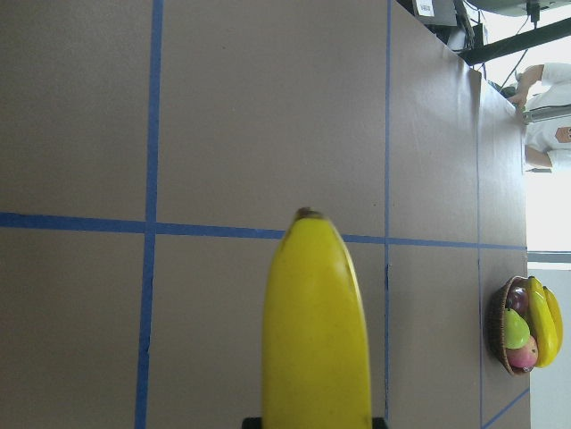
**Give me the range from the camera to pixel (118, 351). Measure in millimeters.**
332 mm

**Give me the range from the camera to pixel (244, 115). Measure in millimeters.**
438 mm

**Give me the range from the camera to pixel (508, 208). Measure in millimeters.**
1088 mm

**Give me the range from the camera to pixel (169, 270). Measure in millimeters.**
368 mm

